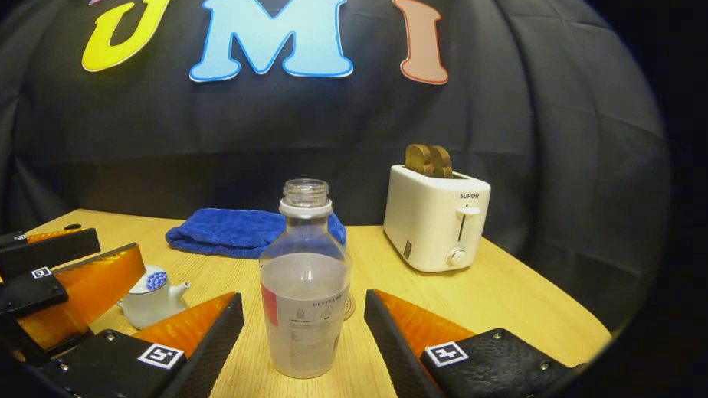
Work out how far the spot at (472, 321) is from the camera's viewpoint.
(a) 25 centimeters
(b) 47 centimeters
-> a
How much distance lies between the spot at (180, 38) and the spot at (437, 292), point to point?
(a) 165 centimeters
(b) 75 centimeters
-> b
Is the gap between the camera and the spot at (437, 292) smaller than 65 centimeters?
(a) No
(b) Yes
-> b
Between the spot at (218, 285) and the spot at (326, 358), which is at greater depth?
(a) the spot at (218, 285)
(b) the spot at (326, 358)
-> a
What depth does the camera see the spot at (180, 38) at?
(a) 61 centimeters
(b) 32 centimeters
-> b
